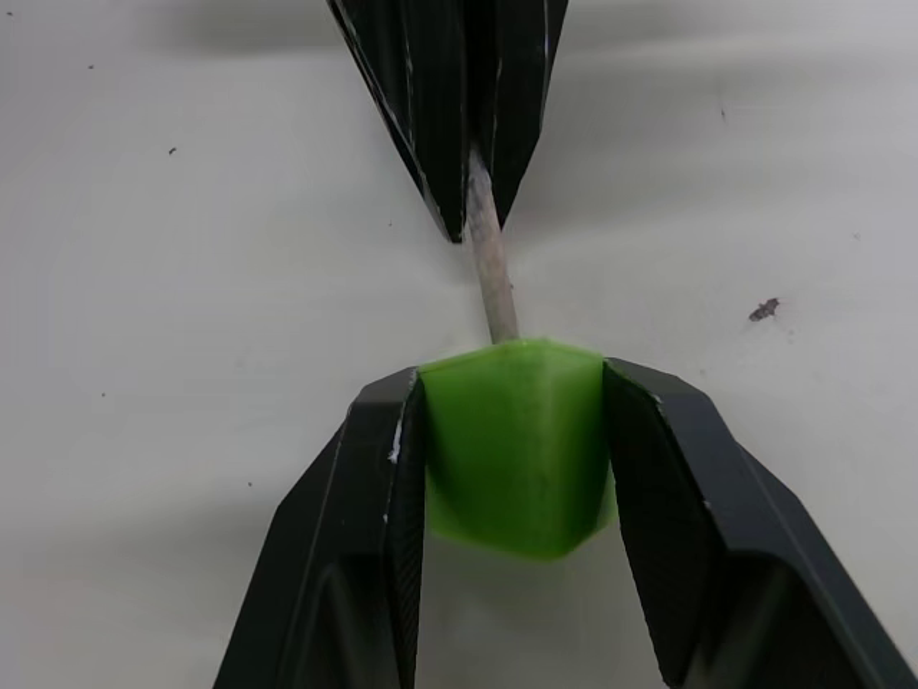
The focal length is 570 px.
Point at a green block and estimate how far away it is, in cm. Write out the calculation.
Pixel: (518, 455)
Edge pixels: (512, 340), (523, 554)
Apparent size = √((523 - 512)² + (554 - 340)²) = 214 px
Actual size ≈ 3.1 cm
Depth = focal length × actual size / apparent size = 570 × 3.1 / 214 = 8.3 cm
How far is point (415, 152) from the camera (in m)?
0.083
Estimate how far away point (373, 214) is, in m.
0.114
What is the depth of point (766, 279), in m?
0.113
